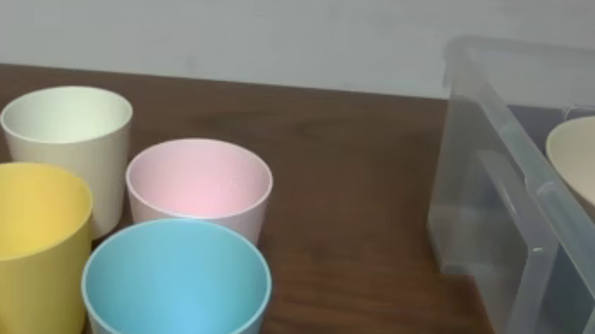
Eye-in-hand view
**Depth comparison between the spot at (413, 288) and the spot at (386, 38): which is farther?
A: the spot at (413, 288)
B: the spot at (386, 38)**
B: the spot at (386, 38)

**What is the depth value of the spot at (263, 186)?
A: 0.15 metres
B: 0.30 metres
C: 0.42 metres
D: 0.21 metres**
B: 0.30 metres

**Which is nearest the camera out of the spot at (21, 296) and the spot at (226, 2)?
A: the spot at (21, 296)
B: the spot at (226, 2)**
A: the spot at (21, 296)

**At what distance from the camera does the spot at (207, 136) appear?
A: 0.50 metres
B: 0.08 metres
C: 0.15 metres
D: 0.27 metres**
A: 0.50 metres

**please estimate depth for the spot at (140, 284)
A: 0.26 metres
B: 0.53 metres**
A: 0.26 metres

